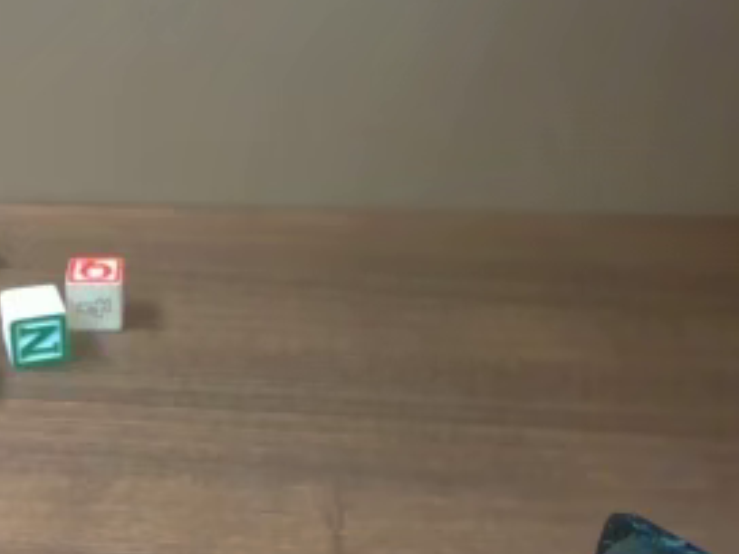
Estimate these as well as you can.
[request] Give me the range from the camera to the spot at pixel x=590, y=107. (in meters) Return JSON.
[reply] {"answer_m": 0.639}
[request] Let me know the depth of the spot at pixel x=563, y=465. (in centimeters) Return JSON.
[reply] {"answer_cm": 42.0}
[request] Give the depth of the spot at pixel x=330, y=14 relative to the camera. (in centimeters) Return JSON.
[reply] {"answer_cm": 57.5}
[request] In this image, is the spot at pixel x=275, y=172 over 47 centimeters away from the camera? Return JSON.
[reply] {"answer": true}
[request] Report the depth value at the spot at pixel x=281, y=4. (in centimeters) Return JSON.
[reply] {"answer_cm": 56.6}
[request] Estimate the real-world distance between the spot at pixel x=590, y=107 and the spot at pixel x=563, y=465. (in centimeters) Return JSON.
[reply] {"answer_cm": 30.2}
